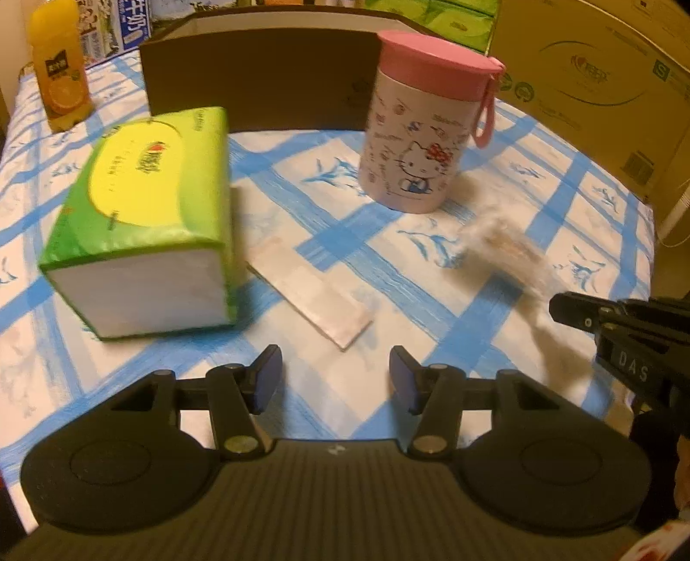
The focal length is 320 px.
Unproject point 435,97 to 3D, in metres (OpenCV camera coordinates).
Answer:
(0.062, -0.122, 0.186)

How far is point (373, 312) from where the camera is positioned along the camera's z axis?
20.5 centimetres

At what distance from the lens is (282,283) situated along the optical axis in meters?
0.201

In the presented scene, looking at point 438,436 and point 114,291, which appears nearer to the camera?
point 438,436

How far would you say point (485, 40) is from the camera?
1.472 feet

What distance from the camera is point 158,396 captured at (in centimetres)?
7.3

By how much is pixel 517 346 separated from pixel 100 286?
0.840 feet

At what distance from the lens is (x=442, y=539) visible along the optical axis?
0.115ft

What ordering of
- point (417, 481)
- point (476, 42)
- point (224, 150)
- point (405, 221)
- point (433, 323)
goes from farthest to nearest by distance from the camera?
point (476, 42) → point (405, 221) → point (433, 323) → point (224, 150) → point (417, 481)

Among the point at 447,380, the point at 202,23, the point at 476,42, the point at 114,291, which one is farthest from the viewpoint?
the point at 476,42

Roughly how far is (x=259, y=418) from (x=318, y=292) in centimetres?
8.5

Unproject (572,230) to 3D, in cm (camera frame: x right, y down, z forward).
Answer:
(25.4, -5.3, 29.0)

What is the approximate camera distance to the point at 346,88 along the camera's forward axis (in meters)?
0.290

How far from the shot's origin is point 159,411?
0.066 m

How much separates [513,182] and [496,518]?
0.366 m

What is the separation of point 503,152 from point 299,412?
1.285ft

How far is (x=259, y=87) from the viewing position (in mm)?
272

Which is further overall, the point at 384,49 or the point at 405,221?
the point at 405,221

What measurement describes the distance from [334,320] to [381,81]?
173mm

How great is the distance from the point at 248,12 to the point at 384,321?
1.655 ft

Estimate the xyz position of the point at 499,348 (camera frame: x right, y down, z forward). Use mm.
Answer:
(105, 47, 199)

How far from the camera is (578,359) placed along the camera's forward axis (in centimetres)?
19.8

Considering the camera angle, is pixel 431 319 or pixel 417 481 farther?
pixel 431 319
